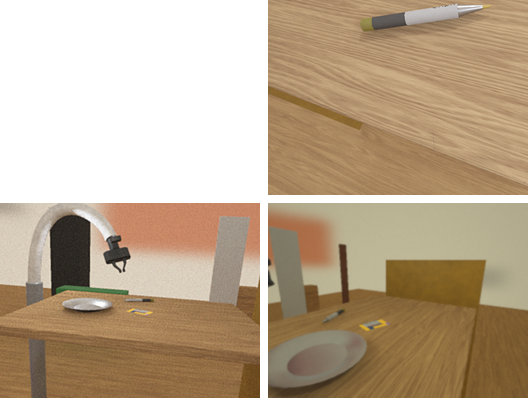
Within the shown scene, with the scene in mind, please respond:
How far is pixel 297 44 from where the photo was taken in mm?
367

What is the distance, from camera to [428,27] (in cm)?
30.6

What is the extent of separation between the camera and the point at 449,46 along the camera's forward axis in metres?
0.288

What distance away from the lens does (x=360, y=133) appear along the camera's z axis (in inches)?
50.09

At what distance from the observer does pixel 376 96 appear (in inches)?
11.87

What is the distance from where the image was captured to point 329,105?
1.050 ft

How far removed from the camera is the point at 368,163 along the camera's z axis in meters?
1.211

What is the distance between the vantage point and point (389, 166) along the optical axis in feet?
3.836
